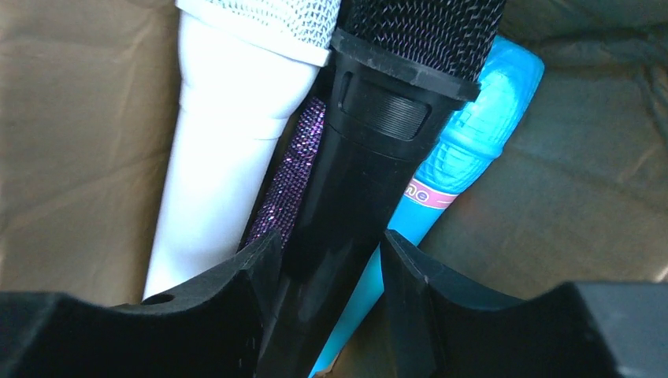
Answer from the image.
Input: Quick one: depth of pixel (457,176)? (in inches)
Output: 5.6 in
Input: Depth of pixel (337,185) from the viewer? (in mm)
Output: 122 mm
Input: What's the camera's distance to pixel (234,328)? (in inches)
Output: 3.3 in
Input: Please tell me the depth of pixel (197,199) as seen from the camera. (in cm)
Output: 12.4 cm
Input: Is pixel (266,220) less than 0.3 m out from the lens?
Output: yes
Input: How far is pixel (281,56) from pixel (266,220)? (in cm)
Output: 7.1 cm
